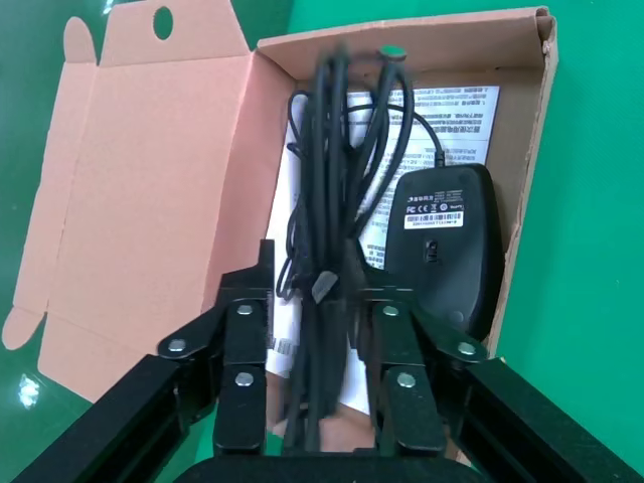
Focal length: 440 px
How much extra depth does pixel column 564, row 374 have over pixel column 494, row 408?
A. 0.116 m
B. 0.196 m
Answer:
A.
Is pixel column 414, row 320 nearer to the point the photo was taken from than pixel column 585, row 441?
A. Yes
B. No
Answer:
B.
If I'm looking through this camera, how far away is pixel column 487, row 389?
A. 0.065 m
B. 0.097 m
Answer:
B.
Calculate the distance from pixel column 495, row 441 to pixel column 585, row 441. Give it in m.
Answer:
0.018 m
